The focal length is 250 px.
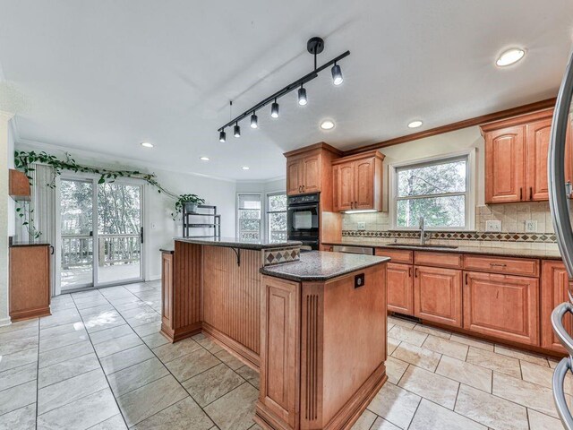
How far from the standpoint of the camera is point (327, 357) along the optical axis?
1.34m

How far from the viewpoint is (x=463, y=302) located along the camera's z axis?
8.28 feet

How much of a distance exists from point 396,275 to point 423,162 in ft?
5.22

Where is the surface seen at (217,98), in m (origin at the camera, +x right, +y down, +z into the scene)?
(-0.69, -1.16, 2.45)

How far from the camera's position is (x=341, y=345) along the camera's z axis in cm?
145

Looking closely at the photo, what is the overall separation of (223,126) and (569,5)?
9.55 ft

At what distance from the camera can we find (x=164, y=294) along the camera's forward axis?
2.60 m

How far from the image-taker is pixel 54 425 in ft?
4.78

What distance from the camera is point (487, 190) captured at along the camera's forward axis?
105 inches

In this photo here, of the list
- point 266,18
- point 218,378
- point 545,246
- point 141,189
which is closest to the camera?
point 266,18

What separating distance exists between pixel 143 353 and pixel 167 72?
249cm

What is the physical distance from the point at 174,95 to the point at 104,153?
290cm

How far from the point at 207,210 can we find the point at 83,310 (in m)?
3.17

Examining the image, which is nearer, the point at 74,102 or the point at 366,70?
the point at 366,70

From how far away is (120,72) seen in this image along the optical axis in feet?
6.73

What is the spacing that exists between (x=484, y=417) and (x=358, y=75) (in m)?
2.57

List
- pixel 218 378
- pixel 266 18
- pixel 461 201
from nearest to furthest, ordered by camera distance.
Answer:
pixel 266 18
pixel 218 378
pixel 461 201

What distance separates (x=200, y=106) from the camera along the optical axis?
8.58 ft

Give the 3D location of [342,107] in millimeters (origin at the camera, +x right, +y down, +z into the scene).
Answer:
(604, -1155, 2646)

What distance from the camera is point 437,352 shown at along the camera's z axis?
7.47 ft

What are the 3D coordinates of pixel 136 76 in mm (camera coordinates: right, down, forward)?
(-1292, -1192, 2113)

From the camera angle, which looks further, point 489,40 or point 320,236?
point 320,236

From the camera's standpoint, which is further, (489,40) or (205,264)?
(205,264)
